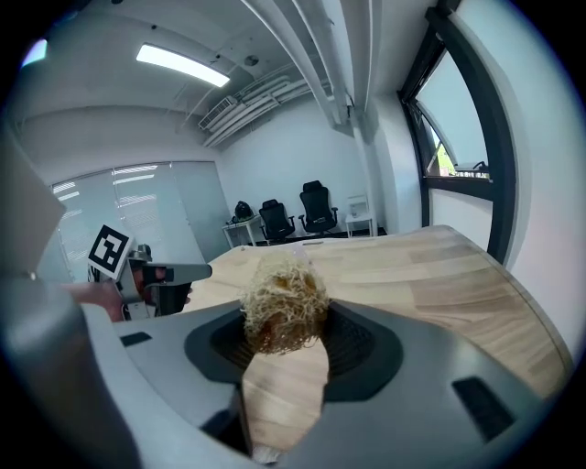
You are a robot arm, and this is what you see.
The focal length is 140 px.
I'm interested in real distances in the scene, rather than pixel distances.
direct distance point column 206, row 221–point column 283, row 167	6.6ft
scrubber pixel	column 285, row 307
